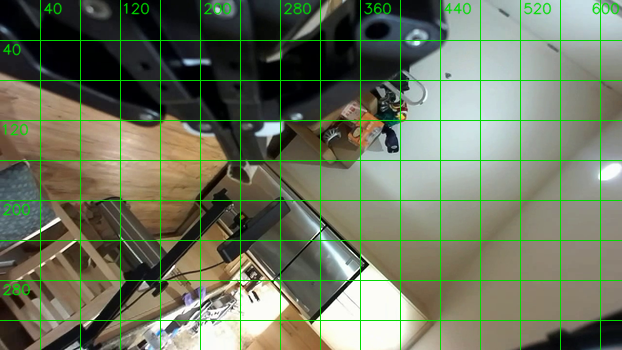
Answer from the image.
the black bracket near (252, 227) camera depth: 0.72 meters
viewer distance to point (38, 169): 1.93 meters
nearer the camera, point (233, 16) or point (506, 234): Point (233, 16)
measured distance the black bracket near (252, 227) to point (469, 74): 4.06 meters
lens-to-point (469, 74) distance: 4.06 meters
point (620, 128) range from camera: 3.31 meters
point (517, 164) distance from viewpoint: 3.87 meters
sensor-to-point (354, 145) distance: 4.10 meters
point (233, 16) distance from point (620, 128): 4.37 meters
